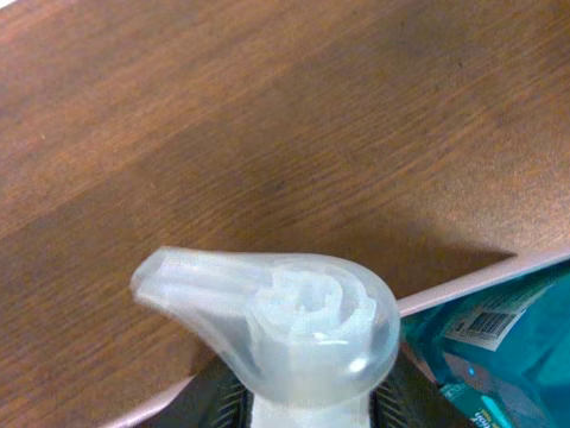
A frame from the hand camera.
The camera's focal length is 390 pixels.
Range to the point at x=335, y=257, in millimetres? Return JSON. -> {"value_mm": 210}
Quick one: depth of the point at x=12, y=137, in millimetres? Return JSON. -> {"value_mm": 247}
what depth is the point at x=264, y=245 at
Give it in millimetres. Return JSON. -> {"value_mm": 216}
Is the point at x=303, y=169 less than 170 millimetres out from the lens? Return JSON. -> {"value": false}
Tell me the distance between the point at x=12, y=137 and the point at x=251, y=190. Give it in millimetres. Return JSON. -> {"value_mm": 153}
Camera distance of the point at x=260, y=68, in millimetres? Return JSON. -> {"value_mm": 242}
